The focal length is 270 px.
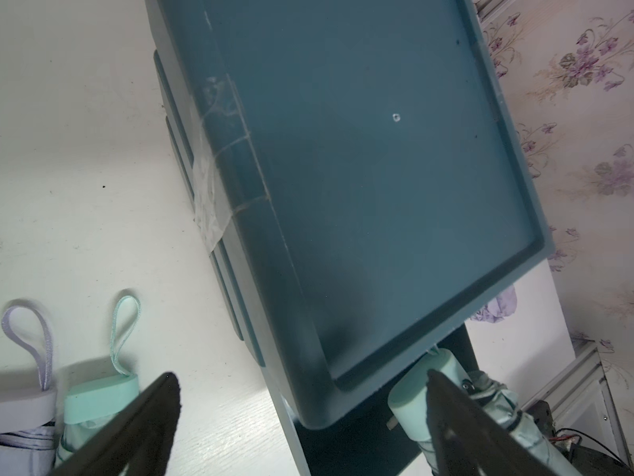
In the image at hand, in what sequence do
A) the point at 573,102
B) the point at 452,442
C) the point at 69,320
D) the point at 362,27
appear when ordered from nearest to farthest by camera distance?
the point at 452,442, the point at 362,27, the point at 69,320, the point at 573,102

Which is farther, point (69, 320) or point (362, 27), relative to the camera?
point (69, 320)

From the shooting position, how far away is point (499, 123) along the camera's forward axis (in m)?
0.175

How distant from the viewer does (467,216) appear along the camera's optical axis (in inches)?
6.13

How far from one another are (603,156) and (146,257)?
0.815m

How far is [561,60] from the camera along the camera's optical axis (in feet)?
1.842

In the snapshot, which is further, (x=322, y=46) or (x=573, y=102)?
(x=573, y=102)

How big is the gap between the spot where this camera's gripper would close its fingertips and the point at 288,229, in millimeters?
55

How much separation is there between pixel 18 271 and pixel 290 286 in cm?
29.6

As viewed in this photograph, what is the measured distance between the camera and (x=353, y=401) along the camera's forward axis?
0.358ft

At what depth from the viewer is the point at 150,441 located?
7.7cm

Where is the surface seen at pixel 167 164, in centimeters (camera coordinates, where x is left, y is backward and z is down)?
(17.1, -29.7, -7.9)

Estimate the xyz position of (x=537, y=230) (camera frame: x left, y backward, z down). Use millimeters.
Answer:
(-145, -180, -5)

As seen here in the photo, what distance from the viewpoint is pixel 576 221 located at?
0.604 metres

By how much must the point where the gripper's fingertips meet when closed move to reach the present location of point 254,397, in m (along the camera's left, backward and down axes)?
(0.069, -0.214, 0.124)

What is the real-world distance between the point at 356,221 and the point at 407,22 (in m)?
0.117

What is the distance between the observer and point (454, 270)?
147 millimetres

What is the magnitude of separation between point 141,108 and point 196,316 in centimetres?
22.8

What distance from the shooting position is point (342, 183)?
4.85 inches

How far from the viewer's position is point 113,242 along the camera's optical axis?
0.878ft

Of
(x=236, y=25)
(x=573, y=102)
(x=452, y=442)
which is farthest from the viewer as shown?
(x=573, y=102)

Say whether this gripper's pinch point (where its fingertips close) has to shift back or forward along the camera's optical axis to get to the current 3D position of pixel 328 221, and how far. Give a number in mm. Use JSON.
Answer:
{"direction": "forward", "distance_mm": 22}

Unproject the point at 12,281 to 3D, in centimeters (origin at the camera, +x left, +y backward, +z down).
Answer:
(27.9, -23.3, 3.7)

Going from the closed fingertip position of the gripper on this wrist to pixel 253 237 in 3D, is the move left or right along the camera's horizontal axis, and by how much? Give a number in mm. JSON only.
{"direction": "left", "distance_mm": 21}

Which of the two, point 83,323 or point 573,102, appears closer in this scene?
point 83,323

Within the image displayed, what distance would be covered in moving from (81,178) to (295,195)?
0.278 metres

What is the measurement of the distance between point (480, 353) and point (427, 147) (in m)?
0.461
